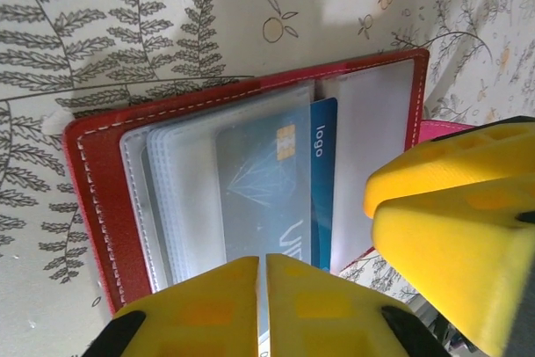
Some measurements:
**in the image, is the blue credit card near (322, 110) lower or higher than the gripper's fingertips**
Higher.

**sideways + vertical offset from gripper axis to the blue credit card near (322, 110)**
Right by 2.1 cm, up by 3.1 cm.

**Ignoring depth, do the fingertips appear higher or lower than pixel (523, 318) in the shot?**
Higher.

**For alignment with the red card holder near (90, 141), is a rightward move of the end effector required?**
No.

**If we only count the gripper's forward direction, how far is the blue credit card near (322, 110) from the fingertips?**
Approx. 4.5 cm.

